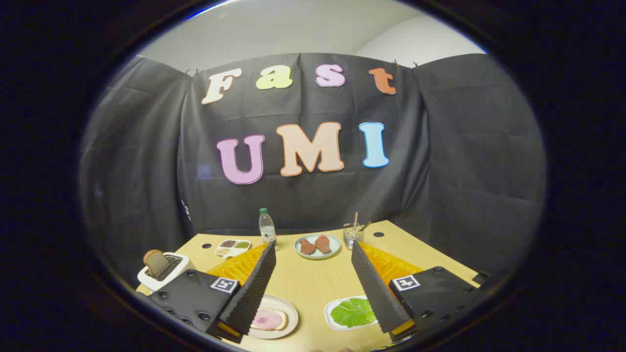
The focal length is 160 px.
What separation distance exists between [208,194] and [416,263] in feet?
3.786

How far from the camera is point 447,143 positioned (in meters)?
0.762

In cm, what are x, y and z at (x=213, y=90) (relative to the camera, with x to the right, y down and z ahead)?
(-72.4, -74.0, 75.8)

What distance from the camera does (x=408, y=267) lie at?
0.273 ft

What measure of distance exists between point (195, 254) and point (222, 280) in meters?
0.762

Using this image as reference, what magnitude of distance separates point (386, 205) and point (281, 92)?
3.391ft

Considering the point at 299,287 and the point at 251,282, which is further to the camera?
the point at 299,287

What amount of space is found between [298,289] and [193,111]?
1287 millimetres

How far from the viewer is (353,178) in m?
0.922

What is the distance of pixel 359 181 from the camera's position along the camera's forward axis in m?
0.929

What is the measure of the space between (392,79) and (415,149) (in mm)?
650

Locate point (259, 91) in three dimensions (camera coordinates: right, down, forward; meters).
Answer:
(-0.358, -0.651, 0.798)

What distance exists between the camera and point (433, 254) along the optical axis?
1.544 ft

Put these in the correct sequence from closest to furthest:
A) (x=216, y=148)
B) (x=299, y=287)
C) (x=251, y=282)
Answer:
(x=251, y=282) < (x=299, y=287) < (x=216, y=148)

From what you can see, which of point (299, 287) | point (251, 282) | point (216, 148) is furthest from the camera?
point (216, 148)

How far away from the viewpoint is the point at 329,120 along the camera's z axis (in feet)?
2.830

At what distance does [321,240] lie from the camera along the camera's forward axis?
696 mm

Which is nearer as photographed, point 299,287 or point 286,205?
point 299,287

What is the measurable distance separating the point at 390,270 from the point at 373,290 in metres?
0.021

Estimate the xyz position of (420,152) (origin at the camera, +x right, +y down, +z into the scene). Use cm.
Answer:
(69.6, -23.0, 90.6)

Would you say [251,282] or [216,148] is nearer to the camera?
[251,282]

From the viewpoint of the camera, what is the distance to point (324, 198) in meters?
0.918

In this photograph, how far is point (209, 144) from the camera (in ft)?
2.636
